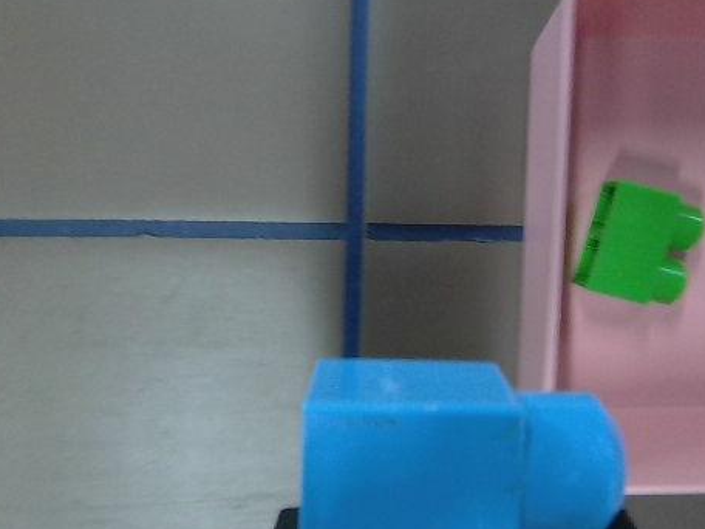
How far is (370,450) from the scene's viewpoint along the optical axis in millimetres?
117

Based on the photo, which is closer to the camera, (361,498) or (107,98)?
(361,498)

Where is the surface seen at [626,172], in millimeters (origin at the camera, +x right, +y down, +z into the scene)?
(162, -54, 414)

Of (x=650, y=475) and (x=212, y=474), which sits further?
(x=212, y=474)

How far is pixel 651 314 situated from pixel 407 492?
1.142 feet

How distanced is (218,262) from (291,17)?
14.7cm

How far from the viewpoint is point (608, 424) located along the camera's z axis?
0.126 m

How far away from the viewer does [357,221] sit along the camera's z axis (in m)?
0.424

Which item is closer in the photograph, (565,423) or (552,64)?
(565,423)

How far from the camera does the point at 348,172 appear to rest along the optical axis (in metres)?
0.422

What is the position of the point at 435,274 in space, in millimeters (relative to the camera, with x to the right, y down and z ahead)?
(49, 6, 425)

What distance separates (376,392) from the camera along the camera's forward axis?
0.125 m

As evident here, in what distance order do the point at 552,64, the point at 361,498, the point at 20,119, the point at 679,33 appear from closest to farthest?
the point at 361,498, the point at 552,64, the point at 679,33, the point at 20,119

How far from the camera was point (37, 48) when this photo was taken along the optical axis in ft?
1.382

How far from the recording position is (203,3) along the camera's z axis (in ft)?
1.367

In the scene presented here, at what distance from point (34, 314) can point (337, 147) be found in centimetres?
20.3

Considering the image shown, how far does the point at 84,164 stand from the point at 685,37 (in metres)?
0.355

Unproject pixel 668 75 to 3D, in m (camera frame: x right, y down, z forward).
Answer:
(0.184, -0.111, 0.409)

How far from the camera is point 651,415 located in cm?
42.2

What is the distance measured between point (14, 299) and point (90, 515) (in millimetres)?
138

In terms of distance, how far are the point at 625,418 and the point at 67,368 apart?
1.093 feet

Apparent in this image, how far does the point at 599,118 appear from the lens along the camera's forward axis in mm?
412

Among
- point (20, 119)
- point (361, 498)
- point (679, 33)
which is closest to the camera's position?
point (361, 498)
